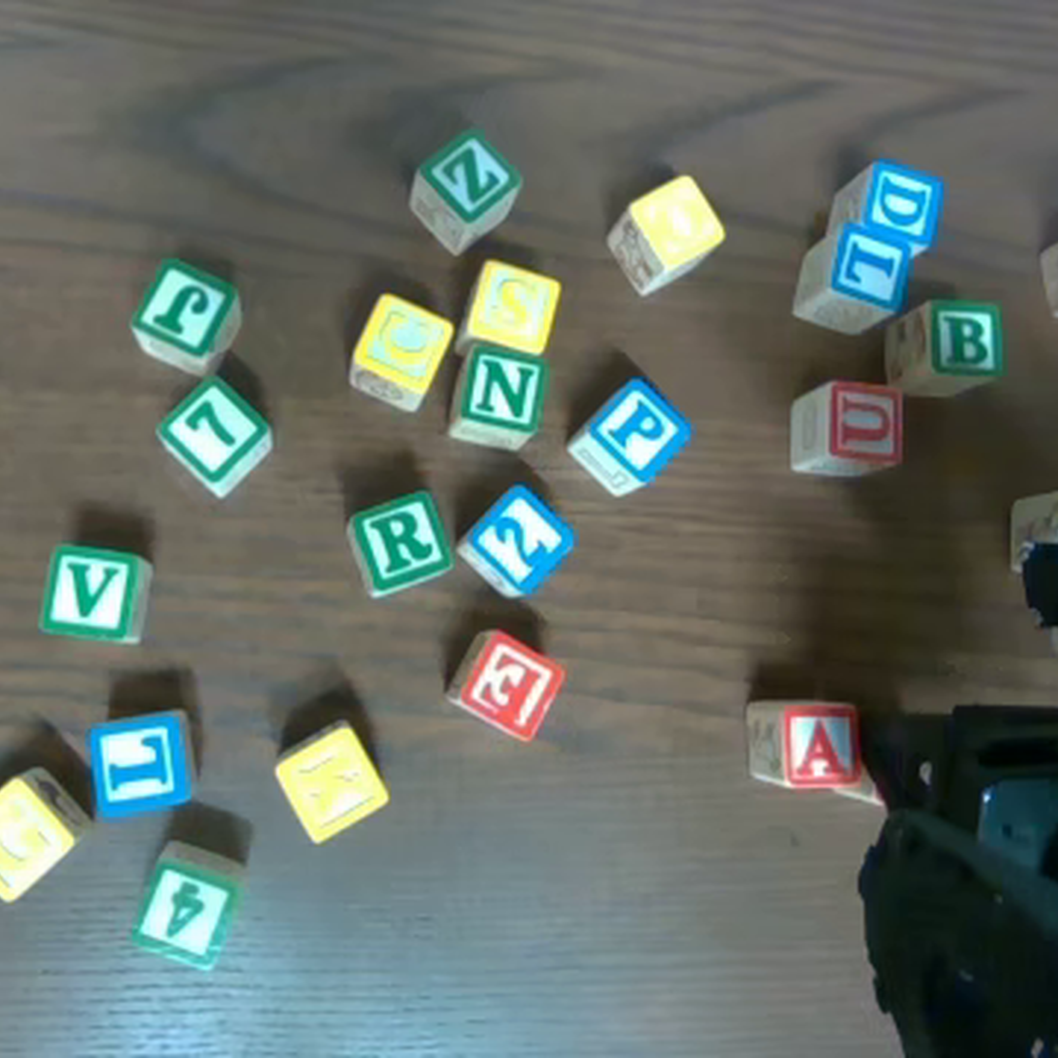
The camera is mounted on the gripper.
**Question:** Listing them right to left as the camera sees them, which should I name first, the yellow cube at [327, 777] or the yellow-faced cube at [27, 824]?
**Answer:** The yellow cube.

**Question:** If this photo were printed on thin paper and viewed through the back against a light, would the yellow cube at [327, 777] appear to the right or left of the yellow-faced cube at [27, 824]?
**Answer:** Left.

